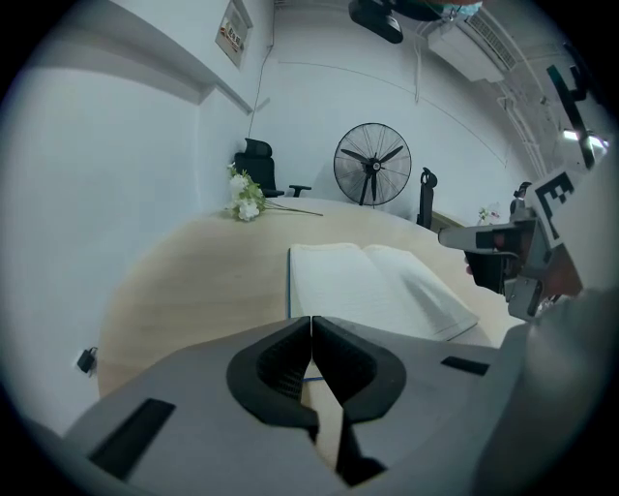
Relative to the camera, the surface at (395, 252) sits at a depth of 30.8 centimetres.
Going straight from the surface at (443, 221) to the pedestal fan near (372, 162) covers 116.2 centimetres.
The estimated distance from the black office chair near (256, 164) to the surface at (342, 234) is 129.8 centimetres.
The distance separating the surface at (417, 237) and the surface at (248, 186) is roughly 58.3 centimetres.
